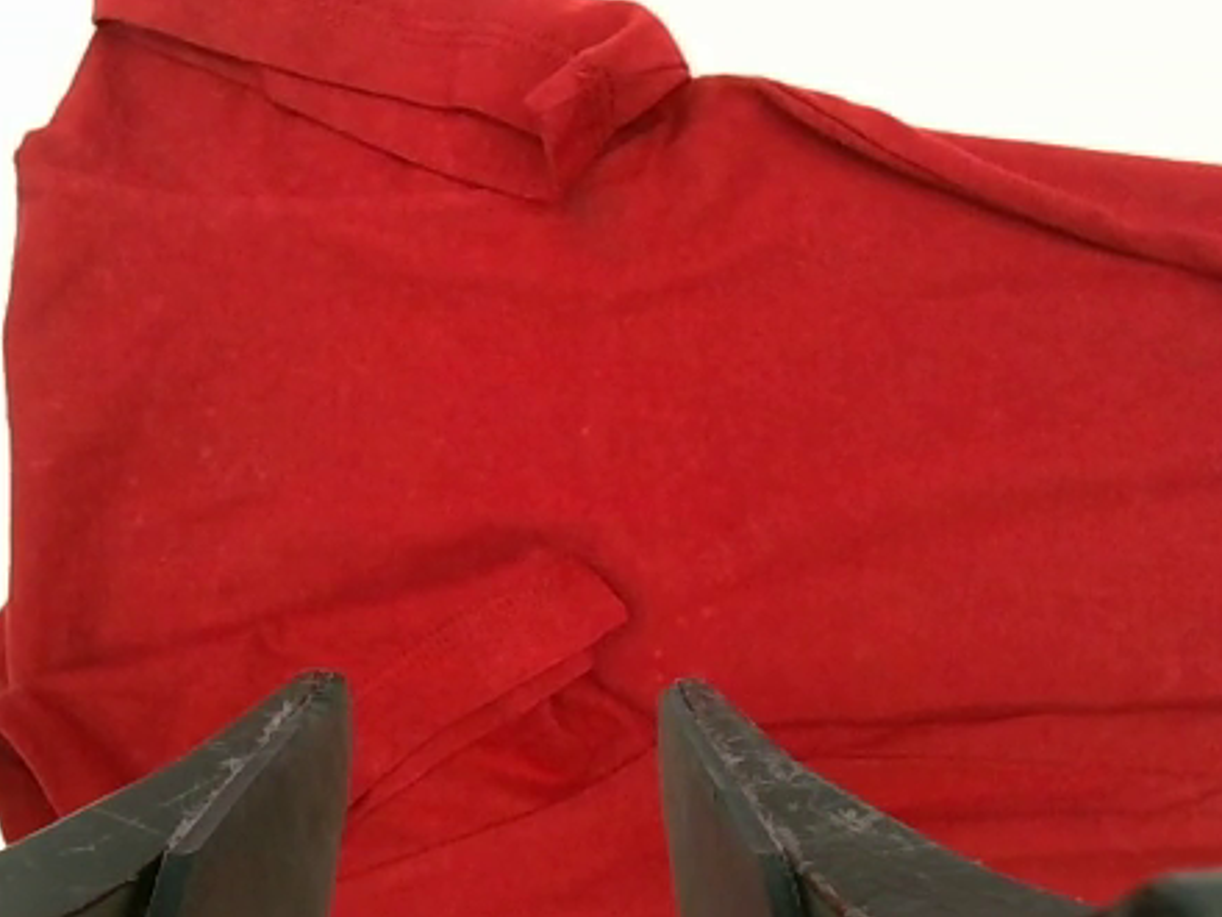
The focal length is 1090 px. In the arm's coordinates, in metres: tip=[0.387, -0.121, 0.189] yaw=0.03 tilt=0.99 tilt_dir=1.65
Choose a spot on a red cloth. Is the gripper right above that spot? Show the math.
Red cloth: pixel (515, 373)
Going straight down, the gripper lands at: (568, 687)
Offset right in the image ≈ -0.014 m
Offset up in the image ≈ 0.093 m
Image right, in the arm's axes = (cos(yaw), sin(yaw)) = (cos(0.03), sin(0.03)) = (1.000, 0.030)
Image up, in the arm's axes = (-sin(yaw), cos(yaw)) = (-0.030, 1.000)
Move = offset right × image right + offset up × image up = -0.014 × (1.000, 0.030) + 0.093 × (-0.030, 1.000) = (-0.017, 0.093) m
Goal = tip + move = (0.387, -0.121) + (-0.017, 0.093) = (0.370, -0.028) m
Length of the move = √((-0.017)² + 0.093²) = 0.095 m
Lined up (within 0.02 m)? 0.095 ≥ 0.02, so no
